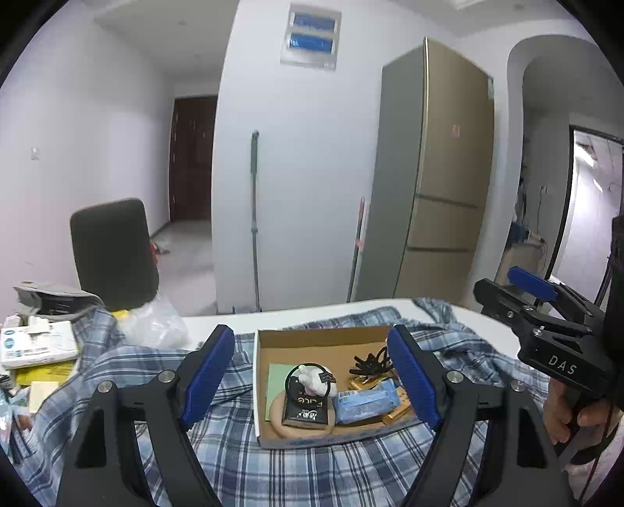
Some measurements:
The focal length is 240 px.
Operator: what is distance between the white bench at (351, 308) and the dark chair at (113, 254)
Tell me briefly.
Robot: Around 0.890 m, point to point.
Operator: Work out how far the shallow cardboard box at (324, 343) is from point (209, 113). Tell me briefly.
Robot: Just about 3.991 m.
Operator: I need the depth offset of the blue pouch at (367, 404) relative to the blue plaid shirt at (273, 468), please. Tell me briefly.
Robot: The blue pouch at (367, 404) is farther by 0.058 m.
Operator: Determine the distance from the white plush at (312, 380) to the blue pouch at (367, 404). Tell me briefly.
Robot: ~0.077 m
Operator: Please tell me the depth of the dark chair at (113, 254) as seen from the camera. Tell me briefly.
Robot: About 0.699 m.
